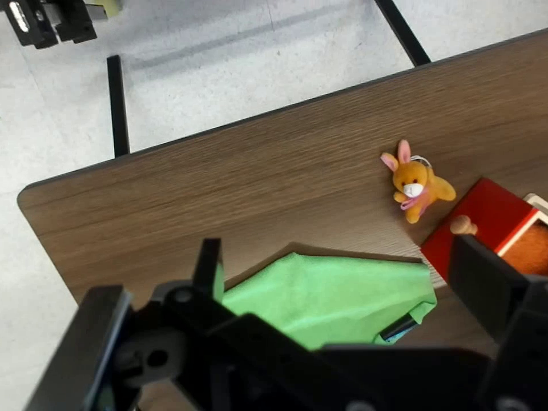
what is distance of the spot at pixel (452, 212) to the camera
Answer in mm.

491 mm

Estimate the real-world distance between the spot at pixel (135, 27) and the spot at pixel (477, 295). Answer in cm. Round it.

108 cm

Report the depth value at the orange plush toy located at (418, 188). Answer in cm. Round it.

44 cm

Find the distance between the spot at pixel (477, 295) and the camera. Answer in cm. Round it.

14 cm

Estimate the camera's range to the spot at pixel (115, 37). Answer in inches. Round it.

41 in

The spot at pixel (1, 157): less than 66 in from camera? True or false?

true

